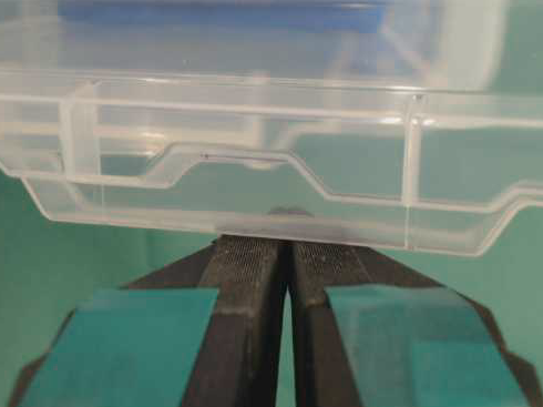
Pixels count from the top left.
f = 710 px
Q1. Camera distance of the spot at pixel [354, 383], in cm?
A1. ~7.1 cm

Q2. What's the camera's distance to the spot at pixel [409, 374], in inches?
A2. ~2.8 in

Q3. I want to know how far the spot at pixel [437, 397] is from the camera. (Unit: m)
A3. ~0.068 m

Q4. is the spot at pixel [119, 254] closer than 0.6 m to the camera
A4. Yes

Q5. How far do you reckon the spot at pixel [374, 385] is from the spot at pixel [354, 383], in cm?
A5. ~0.2 cm

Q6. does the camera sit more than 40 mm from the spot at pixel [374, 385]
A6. Yes

